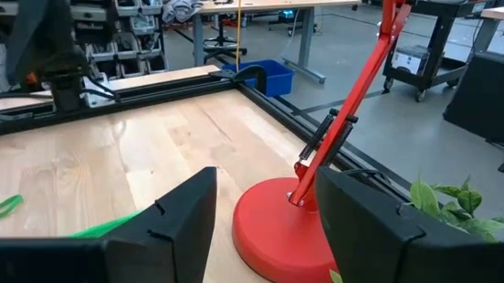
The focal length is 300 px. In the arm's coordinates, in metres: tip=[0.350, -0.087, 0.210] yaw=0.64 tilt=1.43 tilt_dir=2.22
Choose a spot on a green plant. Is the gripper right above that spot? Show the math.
Green plant: pixel (422, 193)
Going straight down, the gripper lands: below the picture
Gap right in the picture: about 0.112 m
Gap up in the picture: about 0.062 m
Picture right, in the arm's axes = (cos(yaw), sin(yaw)) = (cos(0.64), sin(0.64)) = (0.802, 0.597)
Picture up, in the arm's axes = (-sin(yaw), cos(yaw)) = (-0.597, 0.802)
Move = gap right * picture right + gap up * picture up = 0.112 * (0.802, 0.597) + 0.062 * (-0.597, 0.802) = (0.053, 0.117) m
New position = tip + move = (0.350, -0.087) + (0.053, 0.117) = (0.403, 0.030) m
Distance to move = sqrt(0.053^2 + 0.117^2) = 0.128 m
Lined up (within 0.02 m)? 0.128 >= 0.02, so no
